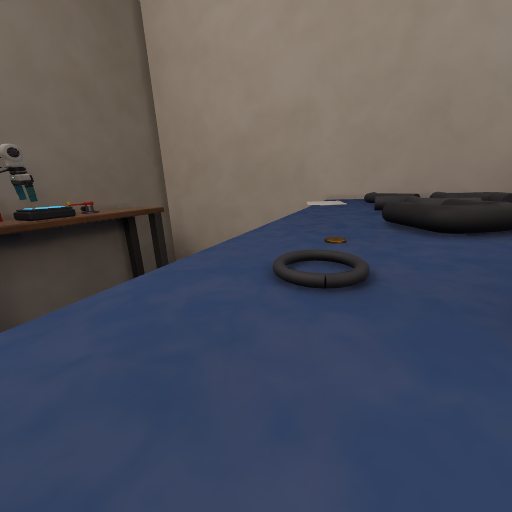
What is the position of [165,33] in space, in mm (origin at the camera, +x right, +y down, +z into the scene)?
(-718, -1766, 1911)

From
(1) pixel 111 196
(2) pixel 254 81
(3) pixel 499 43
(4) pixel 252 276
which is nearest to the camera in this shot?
(4) pixel 252 276

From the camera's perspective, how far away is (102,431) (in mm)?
111

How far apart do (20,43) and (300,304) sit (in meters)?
2.174

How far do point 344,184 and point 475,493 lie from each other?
1782mm

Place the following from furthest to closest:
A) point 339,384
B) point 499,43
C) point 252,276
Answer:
point 499,43 → point 252,276 → point 339,384

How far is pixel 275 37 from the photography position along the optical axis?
5.286 feet

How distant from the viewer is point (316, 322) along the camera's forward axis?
0.191 m

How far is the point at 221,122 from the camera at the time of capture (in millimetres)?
1920

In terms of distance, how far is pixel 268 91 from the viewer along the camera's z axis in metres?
1.718

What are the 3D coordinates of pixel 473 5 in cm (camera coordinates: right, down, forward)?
(110.2, -126.9, 122.0)

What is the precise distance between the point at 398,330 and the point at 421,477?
0.102m

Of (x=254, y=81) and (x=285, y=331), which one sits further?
(x=254, y=81)

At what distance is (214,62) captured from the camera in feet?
5.961

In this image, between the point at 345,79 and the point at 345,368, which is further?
the point at 345,79

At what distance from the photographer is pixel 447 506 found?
8.0cm

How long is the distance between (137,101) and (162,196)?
31.76 inches

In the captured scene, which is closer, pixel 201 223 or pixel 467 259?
pixel 467 259

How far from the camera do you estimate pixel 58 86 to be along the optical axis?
1.538m

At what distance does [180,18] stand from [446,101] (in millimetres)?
1954

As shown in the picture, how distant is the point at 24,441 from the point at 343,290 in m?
0.243

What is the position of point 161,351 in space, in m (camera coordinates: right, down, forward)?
(-0.065, 0.065, 0.165)

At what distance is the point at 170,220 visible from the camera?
240.3cm
